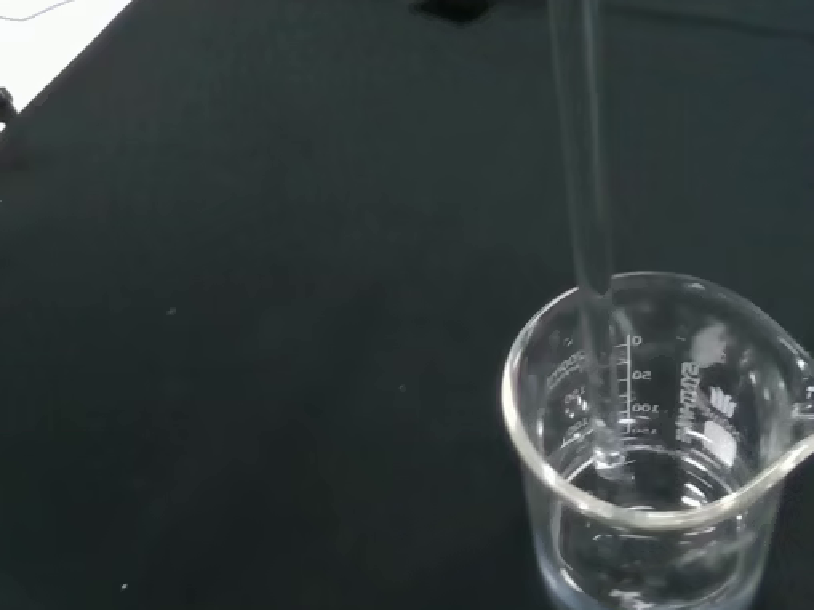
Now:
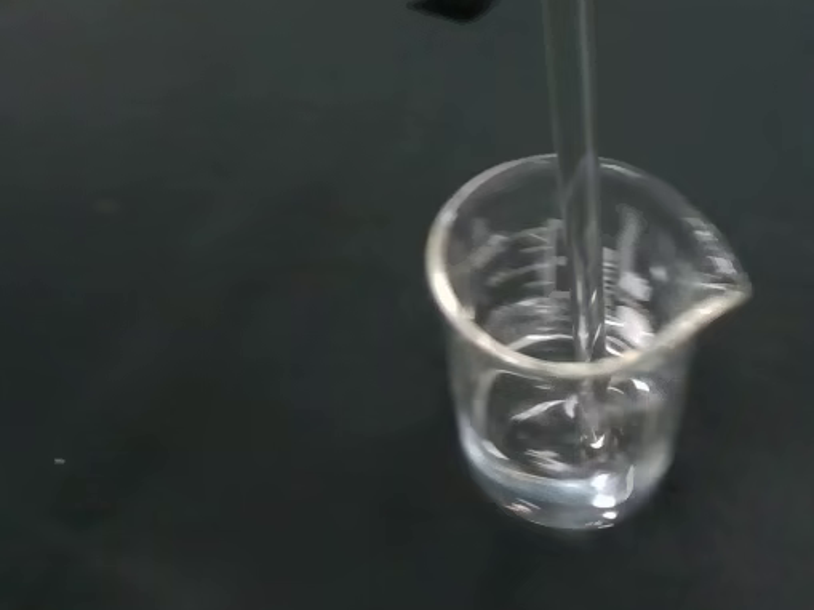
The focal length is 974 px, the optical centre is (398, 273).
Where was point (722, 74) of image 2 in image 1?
[801, 161]
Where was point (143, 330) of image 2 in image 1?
[207, 437]
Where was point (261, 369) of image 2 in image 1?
[326, 479]
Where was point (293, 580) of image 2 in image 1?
out of view
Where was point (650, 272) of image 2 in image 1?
[737, 390]
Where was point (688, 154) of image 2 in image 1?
[769, 247]
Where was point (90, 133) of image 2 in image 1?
[157, 232]
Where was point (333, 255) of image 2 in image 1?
[399, 356]
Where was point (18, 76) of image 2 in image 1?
[88, 174]
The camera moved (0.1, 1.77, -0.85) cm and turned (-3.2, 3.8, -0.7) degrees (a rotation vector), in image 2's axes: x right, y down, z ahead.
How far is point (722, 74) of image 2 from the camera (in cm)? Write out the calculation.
Match in image 1: (801, 161)
Lens distortion: small
Corrected for the turn = (801, 161) rotated by (3.2, -3.8, 0.7) degrees = (732, 113)
Parallax in y = 113 - 74 = 39 px
Pixels from centre = 113 - 273 = -160 px
Depth = (focal length * move down - pixels from centre * move ahead) / parallax = (974 * 1.77 - (-160) * (-0.85)) / 39 = (1723.98 - 136) / 39 = 1587.98 / 39 = 40.7 cm
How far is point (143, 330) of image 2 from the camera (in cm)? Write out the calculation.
Match in image 1: (207, 437)
Lens distortion: small
Corrected for the turn = (207, 437) rotated by (3.2, -3.8, 0.7) degrees = (139, 381)
Parallax in y = 381 - 330 = 51 px
Pixels from centre = 381 - 273 = 108 px
Depth = (focal length * move down - pixels from centre * move ahead) / parallax = (974 * 1.77 - 108 * (-0.85)) / 51 = (1723.98 - (-91.8)) / 51 = 1815.78 / 51 = 35.6 cm
